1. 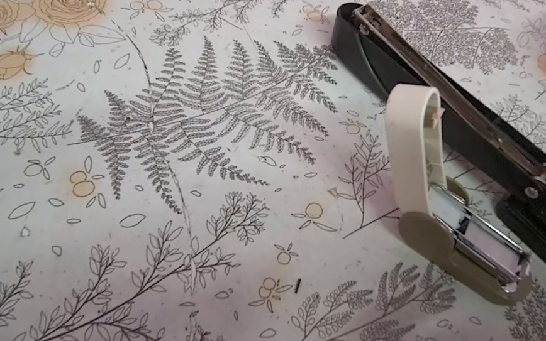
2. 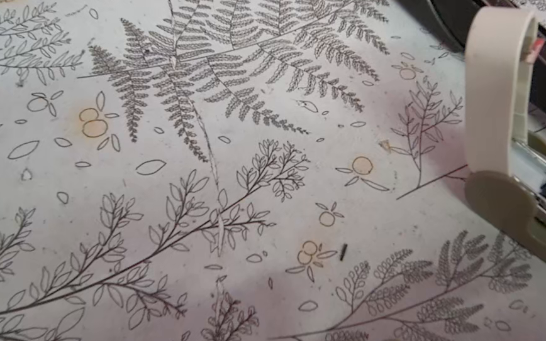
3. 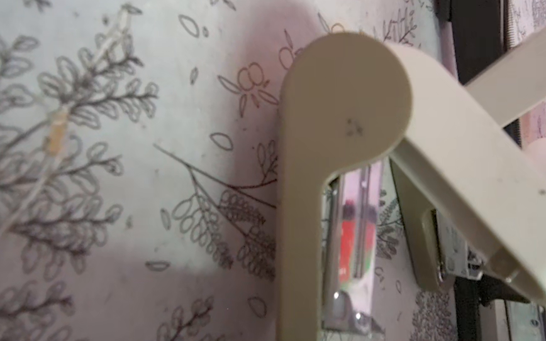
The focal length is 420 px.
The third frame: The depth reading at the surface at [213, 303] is 0.092 metres.
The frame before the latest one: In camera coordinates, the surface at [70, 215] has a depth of 0.152 metres.
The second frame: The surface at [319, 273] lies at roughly 0.152 metres from the camera.
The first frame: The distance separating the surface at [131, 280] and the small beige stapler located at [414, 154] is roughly 0.125 metres.
